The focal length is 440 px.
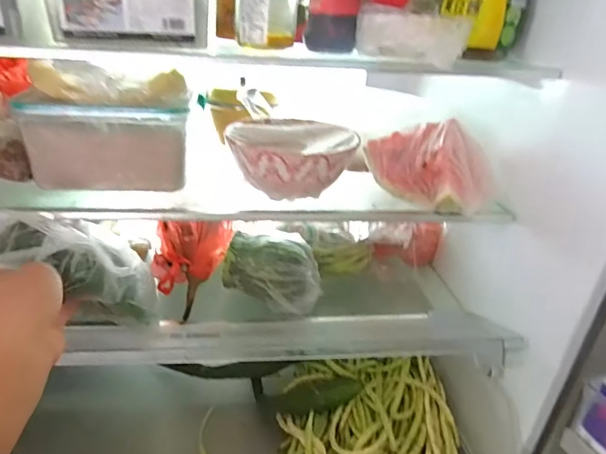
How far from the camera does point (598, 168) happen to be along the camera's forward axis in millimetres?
472

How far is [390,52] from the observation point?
0.487 metres

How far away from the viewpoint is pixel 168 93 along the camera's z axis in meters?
0.508

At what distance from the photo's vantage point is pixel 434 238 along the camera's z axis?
0.767m

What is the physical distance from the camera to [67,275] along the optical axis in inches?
18.78

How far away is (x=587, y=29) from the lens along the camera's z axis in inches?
18.61

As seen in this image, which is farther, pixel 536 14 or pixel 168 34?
pixel 536 14

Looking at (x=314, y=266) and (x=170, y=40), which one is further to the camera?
(x=314, y=266)

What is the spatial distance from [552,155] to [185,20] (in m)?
0.439

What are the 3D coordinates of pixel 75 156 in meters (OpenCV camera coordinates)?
(-0.261, -0.081, 0.495)

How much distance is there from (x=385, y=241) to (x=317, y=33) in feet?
1.137

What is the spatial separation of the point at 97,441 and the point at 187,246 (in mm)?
399

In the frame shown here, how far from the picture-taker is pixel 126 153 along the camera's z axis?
504 millimetres

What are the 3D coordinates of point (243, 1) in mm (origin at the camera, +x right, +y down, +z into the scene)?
(-67, -251, 492)

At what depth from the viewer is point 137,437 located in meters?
0.761

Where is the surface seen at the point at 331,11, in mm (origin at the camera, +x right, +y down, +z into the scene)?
(32, -243, 506)

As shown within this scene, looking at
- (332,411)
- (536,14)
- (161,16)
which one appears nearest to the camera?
(161,16)

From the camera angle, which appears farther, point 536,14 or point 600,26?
point 536,14

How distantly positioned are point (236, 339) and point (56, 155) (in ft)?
0.974

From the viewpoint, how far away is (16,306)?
1.198 ft

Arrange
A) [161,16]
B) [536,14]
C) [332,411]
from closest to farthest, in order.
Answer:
[161,16] → [536,14] → [332,411]

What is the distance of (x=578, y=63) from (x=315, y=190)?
12.03 inches
